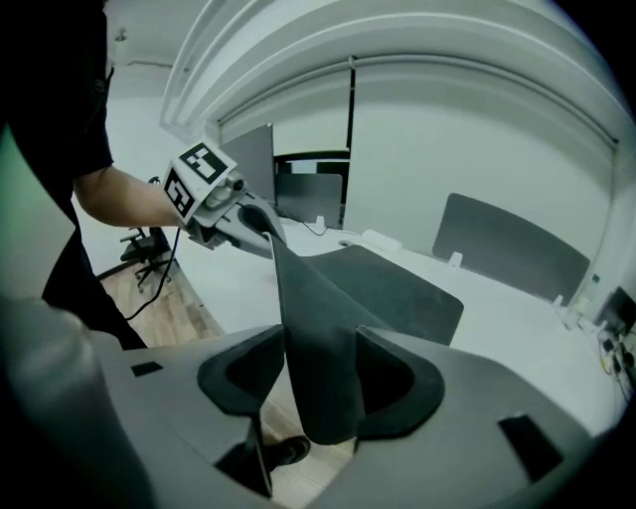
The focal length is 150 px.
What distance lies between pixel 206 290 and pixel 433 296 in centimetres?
48.8

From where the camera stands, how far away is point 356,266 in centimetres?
38.1

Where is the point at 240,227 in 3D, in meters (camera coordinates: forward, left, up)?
(0.191, 0.110, 0.037)

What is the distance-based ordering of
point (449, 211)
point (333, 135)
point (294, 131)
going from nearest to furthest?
point (449, 211) → point (333, 135) → point (294, 131)

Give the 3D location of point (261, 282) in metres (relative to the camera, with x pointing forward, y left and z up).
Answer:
(0.338, 0.138, -0.069)

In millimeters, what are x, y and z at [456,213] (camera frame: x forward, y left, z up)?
(395, -462, 137)

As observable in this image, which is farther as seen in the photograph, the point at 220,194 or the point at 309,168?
the point at 309,168

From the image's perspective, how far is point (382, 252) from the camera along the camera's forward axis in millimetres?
528

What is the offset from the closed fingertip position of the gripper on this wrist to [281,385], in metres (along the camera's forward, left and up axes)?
(0.051, 0.044, -0.121)

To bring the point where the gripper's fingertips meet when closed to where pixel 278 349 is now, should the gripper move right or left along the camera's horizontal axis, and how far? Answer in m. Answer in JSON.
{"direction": "left", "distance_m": 0.019}

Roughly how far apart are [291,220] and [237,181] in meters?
0.643

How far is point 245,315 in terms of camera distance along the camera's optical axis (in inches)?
9.95

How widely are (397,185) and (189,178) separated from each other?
0.849m

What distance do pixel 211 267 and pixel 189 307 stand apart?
46.75 inches

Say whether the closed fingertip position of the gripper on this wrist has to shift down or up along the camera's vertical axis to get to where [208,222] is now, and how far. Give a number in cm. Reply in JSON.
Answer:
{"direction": "up", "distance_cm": 9.3}

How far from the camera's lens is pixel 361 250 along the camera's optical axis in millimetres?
508

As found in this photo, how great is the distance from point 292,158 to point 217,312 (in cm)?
121.9

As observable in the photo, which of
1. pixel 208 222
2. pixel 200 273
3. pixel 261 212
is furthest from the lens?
pixel 200 273

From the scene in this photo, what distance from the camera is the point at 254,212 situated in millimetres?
230

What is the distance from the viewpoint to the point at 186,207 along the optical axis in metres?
0.143

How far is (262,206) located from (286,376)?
0.259 meters

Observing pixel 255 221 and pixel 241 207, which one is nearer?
pixel 241 207

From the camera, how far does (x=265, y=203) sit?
0.240 m

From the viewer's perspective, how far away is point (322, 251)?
51.6 centimetres

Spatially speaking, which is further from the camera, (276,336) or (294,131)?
(294,131)

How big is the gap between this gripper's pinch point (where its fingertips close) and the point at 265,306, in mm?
205

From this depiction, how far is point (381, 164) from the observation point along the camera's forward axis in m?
0.709
